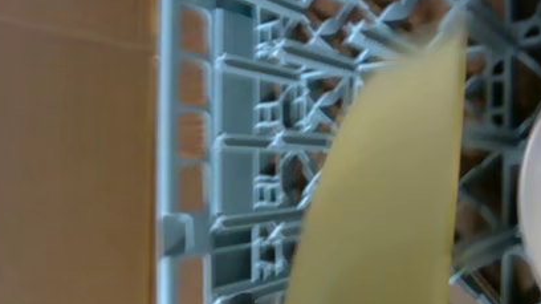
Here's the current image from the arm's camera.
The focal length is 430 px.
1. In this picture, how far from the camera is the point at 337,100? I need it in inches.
Around 12.5 in
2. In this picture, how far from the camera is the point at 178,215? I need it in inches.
Around 12.7 in
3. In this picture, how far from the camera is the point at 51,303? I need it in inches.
Around 17.5 in
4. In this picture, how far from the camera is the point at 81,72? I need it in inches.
Around 18.2 in
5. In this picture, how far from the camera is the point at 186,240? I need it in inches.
Around 12.9 in
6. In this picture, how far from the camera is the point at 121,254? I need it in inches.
Around 19.5 in
